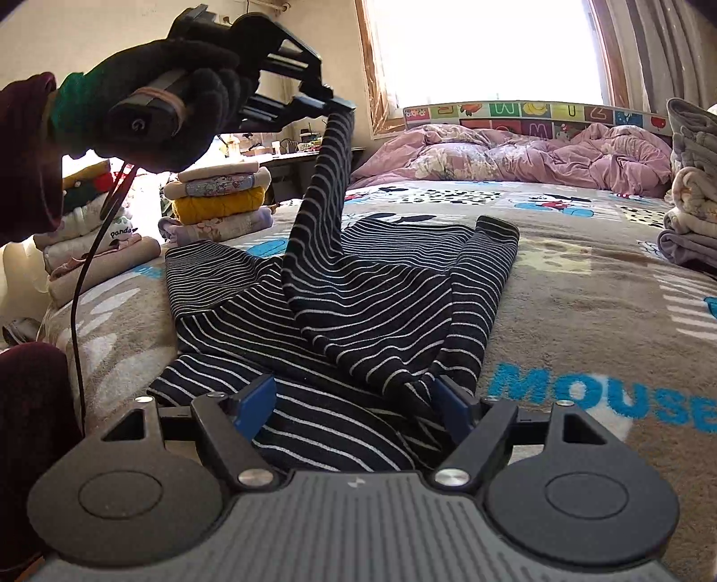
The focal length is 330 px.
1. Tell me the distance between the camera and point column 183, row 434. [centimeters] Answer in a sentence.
It's 8.2cm away.
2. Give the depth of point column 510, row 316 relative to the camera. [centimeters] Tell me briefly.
Depth: 22.7cm.
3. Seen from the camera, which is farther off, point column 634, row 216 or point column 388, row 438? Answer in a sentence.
Point column 634, row 216, it's more distant.
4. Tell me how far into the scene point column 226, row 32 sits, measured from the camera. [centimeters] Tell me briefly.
About 17.5cm.
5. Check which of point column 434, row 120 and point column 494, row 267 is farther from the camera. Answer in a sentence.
Point column 434, row 120 lies farther out.
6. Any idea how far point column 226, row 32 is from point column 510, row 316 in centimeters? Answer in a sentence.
I get 30.5cm.
